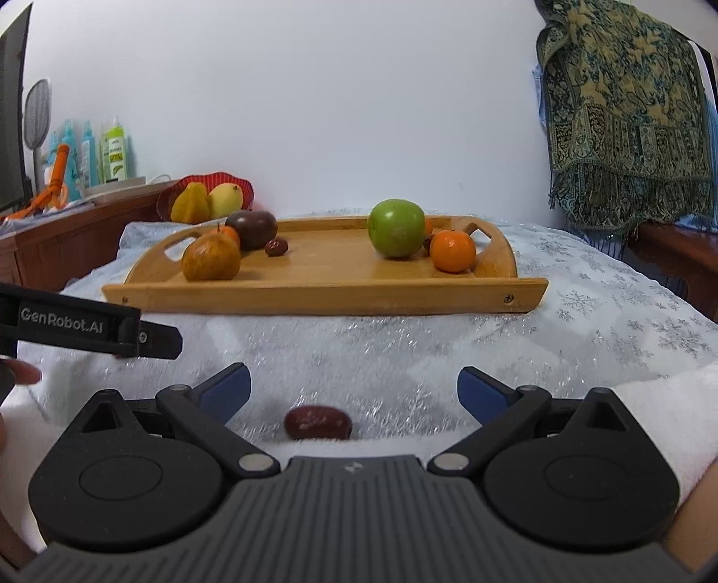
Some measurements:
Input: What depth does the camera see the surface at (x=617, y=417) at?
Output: 6.1cm
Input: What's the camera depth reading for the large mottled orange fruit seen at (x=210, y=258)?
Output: 24.6cm
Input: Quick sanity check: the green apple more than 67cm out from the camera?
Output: no
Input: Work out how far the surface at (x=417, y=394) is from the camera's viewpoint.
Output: 17.0cm
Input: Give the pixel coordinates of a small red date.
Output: (x=275, y=247)
